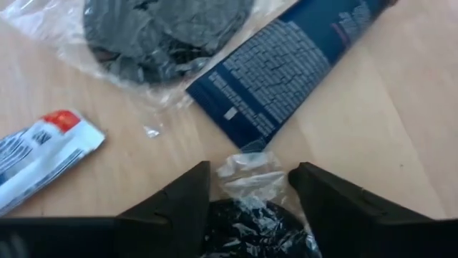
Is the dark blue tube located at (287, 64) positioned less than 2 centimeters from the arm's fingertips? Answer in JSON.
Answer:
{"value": false}
